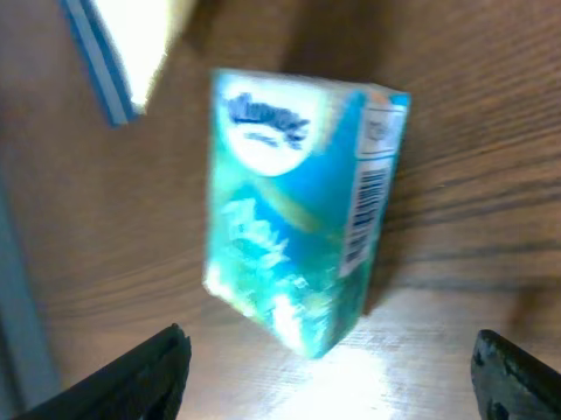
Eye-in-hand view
Measured only along the gripper's pointing direction, how far away from the fingertips is the teal tissue pack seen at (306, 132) in cm? No need to be exact. Format: JSON
=> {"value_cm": 2}
What's the tool-frame vertical offset between the gripper's line and the teal tissue pack in cm? No need to be exact. Format: JSON Use signs: + is down.
=> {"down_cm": -5}
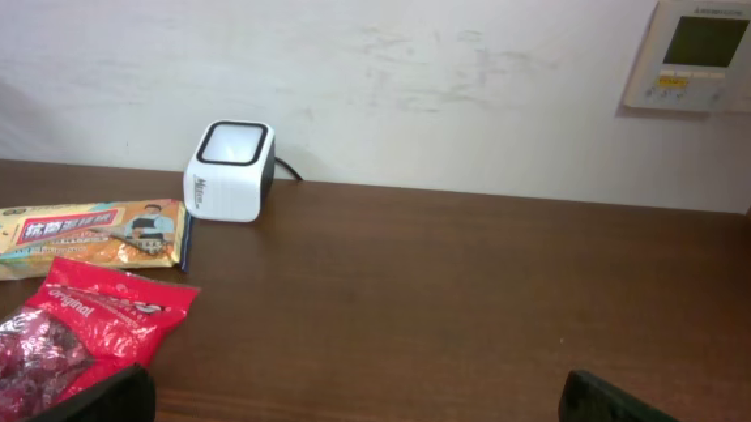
Measured only along the gripper's pointing direction, how far away from the fingertips is the red snack bag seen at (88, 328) in cm? No need to be exact. Format: JSON
=> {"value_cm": 15}
